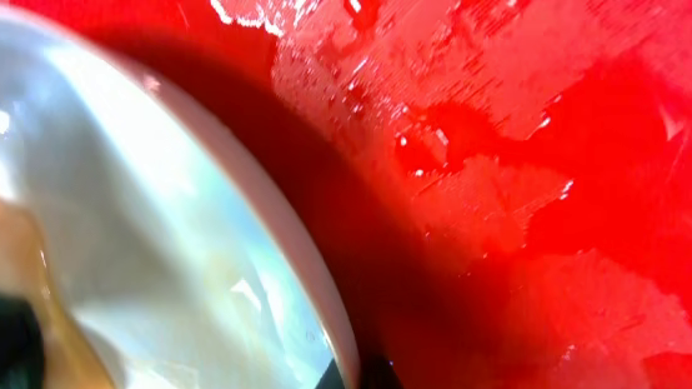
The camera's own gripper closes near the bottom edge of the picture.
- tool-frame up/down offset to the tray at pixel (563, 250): 0.04 m up
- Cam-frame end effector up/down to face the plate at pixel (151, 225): up
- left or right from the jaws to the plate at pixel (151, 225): left
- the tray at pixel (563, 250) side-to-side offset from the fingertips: 0.03 m to the right
